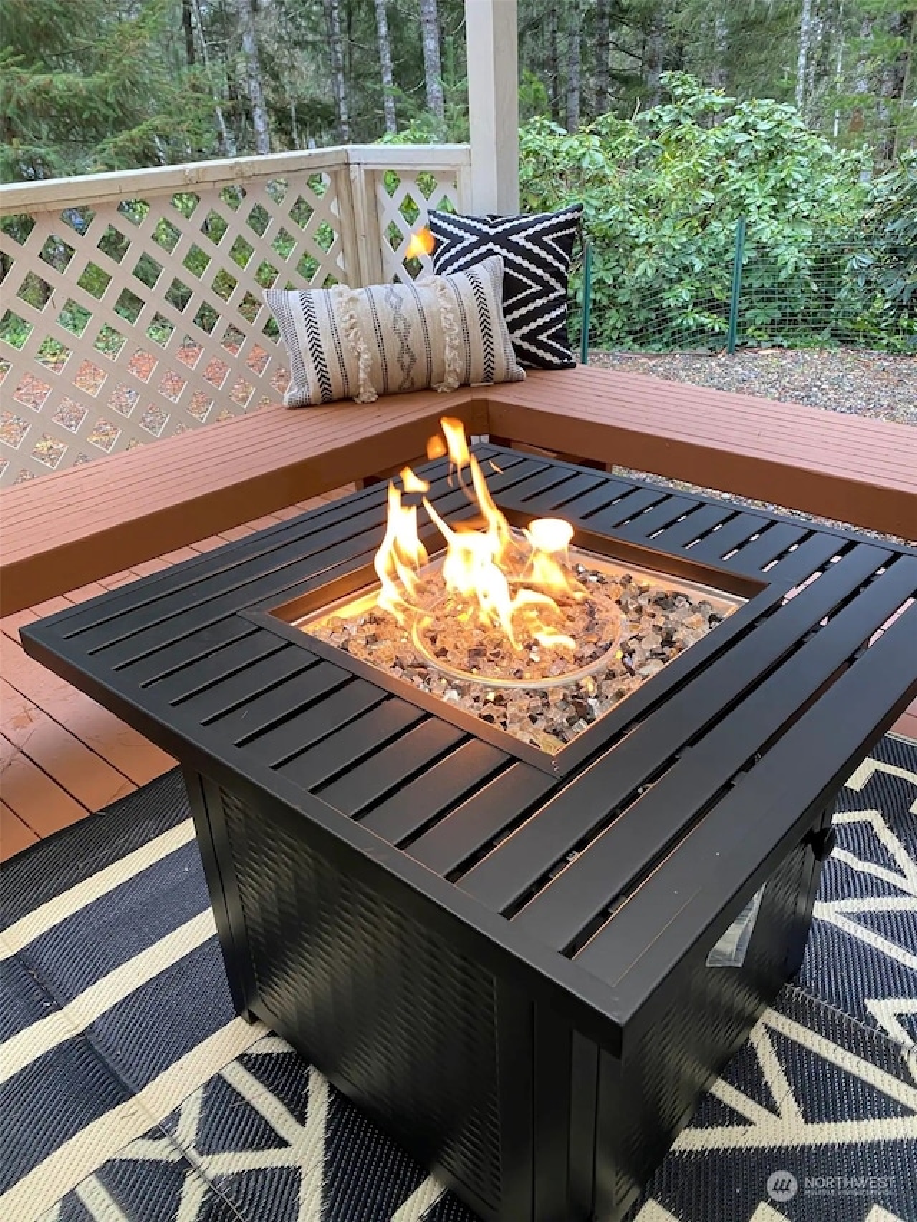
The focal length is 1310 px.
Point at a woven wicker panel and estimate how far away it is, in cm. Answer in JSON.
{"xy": [373, 999], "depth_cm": 150.2}
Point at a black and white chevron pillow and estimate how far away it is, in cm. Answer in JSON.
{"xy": [522, 275], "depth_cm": 276.9}
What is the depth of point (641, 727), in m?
1.44
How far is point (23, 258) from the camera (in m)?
2.63
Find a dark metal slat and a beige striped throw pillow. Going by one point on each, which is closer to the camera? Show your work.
Dark metal slat: pixel (258, 579), depth ≈ 173.8 cm
Beige striped throw pillow: pixel (396, 335), depth ≈ 264.1 cm
Comparison: 173.8 < 264.1
Answer: dark metal slat
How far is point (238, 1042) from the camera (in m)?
1.70
